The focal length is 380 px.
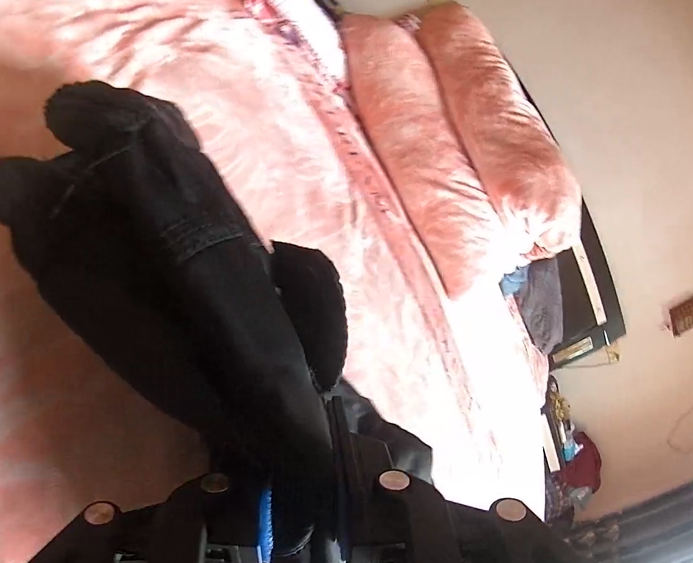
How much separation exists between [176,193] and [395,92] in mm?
726

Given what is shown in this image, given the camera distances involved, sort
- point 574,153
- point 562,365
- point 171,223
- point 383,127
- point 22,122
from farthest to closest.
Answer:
point 562,365 → point 574,153 → point 383,127 → point 22,122 → point 171,223

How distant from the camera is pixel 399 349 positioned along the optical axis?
0.457 m

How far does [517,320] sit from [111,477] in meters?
1.700

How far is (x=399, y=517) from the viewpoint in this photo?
0.064 meters

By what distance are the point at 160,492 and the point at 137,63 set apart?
0.347 meters

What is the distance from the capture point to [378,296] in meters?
0.470

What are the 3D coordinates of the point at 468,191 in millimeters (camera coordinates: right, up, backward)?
(243, 179, -716)

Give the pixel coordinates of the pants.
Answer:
(178, 291)

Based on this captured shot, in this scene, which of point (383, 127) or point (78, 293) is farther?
point (383, 127)

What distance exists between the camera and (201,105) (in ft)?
1.069

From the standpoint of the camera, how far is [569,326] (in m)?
1.871

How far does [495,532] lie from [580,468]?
8.255 feet

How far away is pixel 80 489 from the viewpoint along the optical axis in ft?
0.400

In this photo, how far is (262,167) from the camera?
0.371 m

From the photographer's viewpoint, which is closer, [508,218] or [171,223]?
[171,223]

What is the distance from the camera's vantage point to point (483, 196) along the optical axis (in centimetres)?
72.7

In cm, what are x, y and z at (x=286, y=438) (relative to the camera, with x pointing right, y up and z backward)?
(-1.3, -3.6, -8.2)
